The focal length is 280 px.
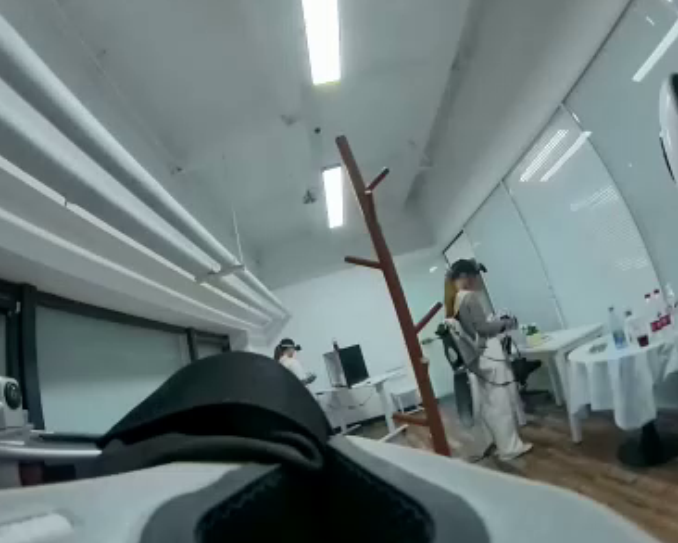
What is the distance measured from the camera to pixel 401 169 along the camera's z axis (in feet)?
13.498

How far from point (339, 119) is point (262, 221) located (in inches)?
73.24

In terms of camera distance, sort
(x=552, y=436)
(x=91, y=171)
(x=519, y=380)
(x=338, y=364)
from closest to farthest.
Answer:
1. (x=91, y=171)
2. (x=552, y=436)
3. (x=519, y=380)
4. (x=338, y=364)

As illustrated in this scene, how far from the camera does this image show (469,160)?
3290mm

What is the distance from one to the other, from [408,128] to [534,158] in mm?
1564

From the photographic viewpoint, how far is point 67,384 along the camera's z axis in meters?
1.143

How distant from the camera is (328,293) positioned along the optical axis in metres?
4.741

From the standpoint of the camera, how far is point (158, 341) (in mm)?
2152

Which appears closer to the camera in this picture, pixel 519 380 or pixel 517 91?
pixel 517 91

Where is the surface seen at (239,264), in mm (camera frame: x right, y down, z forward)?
(-780, -68, 2130)

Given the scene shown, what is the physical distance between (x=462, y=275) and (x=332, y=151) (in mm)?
2166

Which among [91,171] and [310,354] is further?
[310,354]

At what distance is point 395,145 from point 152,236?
10.383 feet

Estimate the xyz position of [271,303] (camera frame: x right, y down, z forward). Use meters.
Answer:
(-0.867, 0.398, 3.499)

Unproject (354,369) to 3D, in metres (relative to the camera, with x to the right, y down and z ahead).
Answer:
(0.217, 1.267, 3.476)

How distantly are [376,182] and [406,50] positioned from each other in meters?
2.431

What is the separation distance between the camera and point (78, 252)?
3.912ft

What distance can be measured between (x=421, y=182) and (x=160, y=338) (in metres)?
4.466

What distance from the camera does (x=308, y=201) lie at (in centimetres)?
341.0

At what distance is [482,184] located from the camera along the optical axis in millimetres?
3205

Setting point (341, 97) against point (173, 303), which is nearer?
point (173, 303)

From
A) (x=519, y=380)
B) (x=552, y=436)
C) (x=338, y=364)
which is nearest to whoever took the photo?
(x=552, y=436)

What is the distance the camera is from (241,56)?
1.824 metres
